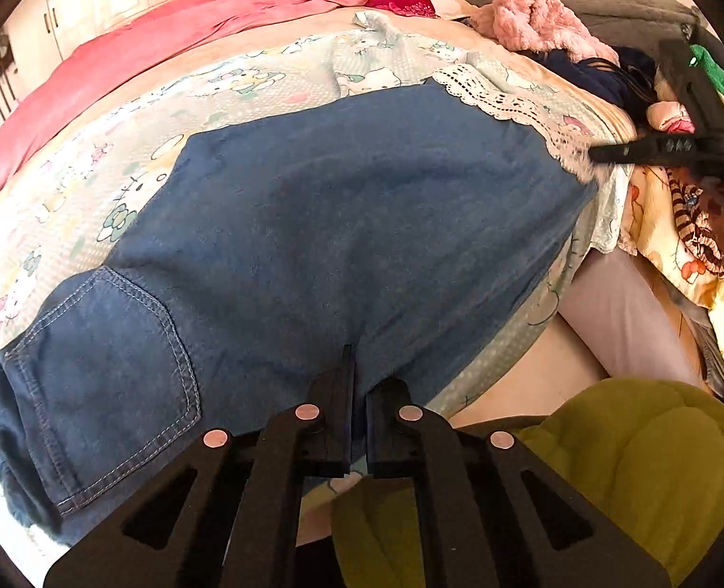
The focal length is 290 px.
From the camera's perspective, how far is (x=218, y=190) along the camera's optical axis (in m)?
0.15

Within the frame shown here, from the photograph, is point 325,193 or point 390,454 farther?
point 325,193

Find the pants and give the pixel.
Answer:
[338, 230]

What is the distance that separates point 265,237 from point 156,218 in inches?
3.15

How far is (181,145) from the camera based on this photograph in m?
0.20

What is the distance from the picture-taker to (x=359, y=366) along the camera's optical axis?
0.348ft

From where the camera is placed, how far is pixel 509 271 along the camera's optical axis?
136mm

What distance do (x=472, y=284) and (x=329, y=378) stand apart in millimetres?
79

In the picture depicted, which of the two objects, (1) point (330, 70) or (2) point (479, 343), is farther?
(1) point (330, 70)

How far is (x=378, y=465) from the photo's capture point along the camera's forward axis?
6.5 centimetres

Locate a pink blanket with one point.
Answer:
(158, 45)

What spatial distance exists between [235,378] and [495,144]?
221 mm

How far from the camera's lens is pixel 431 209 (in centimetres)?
14.9

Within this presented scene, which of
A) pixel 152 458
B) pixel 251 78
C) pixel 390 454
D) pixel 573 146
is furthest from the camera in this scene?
pixel 251 78

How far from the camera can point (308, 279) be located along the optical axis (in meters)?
0.13

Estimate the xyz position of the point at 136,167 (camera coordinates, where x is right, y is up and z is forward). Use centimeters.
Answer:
(-21.0, 11.7, 19.3)

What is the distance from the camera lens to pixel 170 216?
5.58 inches

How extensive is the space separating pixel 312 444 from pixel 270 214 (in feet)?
0.37

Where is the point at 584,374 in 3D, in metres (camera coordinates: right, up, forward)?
(0.572, -0.212, 0.571)
